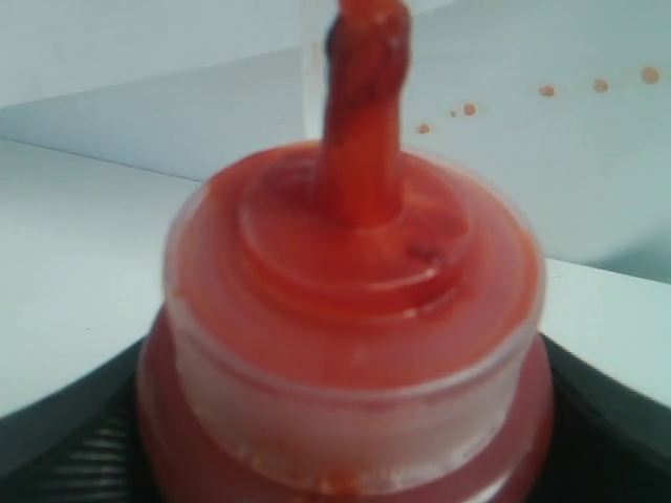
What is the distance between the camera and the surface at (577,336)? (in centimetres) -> Estimated at 29 cm.
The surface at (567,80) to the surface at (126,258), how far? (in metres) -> Just about 0.29 m.
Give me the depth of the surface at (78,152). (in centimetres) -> Somewhere near 45 cm.
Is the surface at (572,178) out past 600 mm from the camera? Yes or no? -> No
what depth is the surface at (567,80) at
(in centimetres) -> The surface at (567,80) sits about 27 cm away.
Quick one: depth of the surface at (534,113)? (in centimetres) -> Roughly 29 cm.
